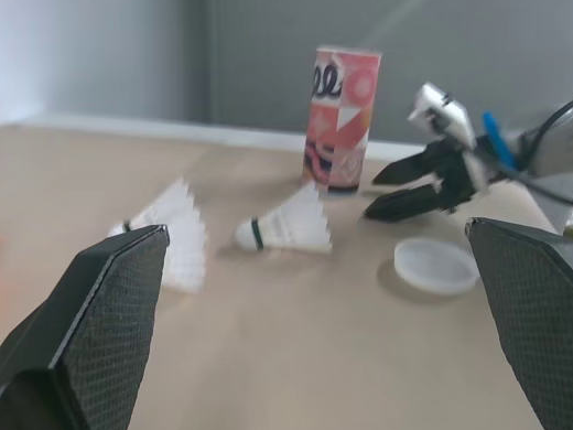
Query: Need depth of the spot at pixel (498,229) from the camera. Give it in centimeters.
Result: 8.8
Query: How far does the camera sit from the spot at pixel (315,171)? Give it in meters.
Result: 0.478
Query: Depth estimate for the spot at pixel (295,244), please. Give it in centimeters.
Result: 34.9
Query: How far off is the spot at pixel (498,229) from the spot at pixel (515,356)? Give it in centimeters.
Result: 2.5
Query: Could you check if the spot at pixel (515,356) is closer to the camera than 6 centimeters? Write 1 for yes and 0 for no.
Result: 0
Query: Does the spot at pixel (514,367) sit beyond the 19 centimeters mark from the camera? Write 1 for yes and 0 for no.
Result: 0
